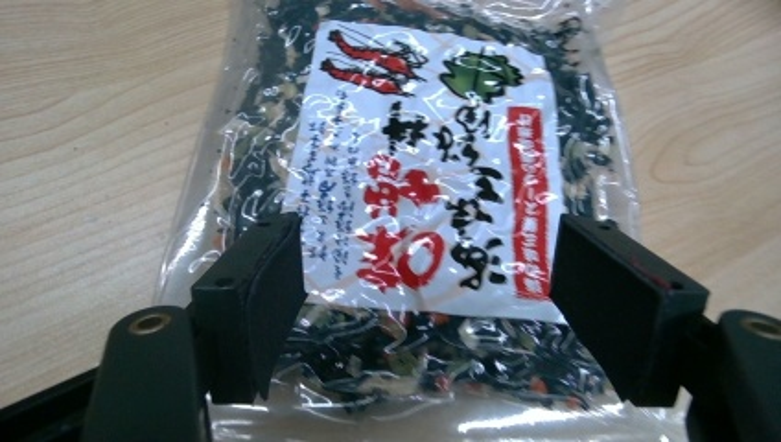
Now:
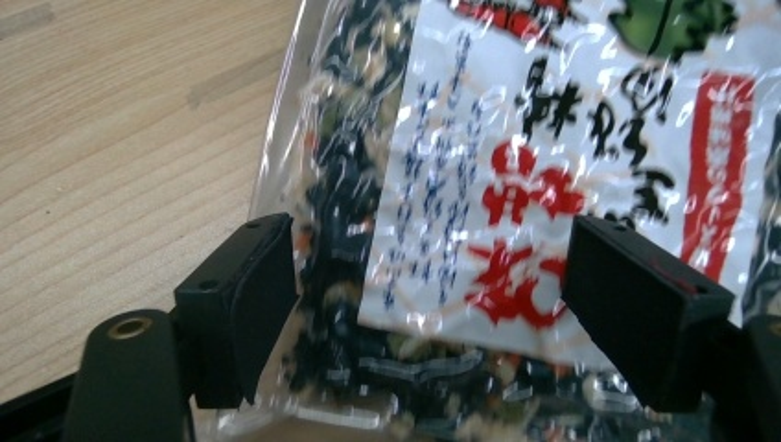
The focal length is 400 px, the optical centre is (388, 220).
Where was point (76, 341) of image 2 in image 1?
[183, 220]
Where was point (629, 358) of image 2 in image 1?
on the gripper
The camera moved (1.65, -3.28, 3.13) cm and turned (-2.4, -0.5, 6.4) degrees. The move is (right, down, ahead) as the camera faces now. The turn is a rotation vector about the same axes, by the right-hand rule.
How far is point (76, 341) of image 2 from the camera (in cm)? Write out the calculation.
Match in image 1: (183, 220)
Lens distortion: small
Corrected for the turn = (183, 220) rotated by (2.4, 0.5, -6.4) degrees = (188, 226)
Disparity in y = 226 - 341 = -115 px
Pixels from centre = 226 - 220 = 6 px
Depth = (focal length * move down - pixels from centre * move ahead) / disparity = (400 * (-3.28) - 6 * 3.13) / (-115) = (-1312 - 18.78) / (-115) = -1330.78 / (-115) = 11.6 cm
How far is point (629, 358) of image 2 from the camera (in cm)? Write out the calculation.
Match in image 1: it moves with the camera, so can't triangulate
Estimated depth ~ 7.3 cm
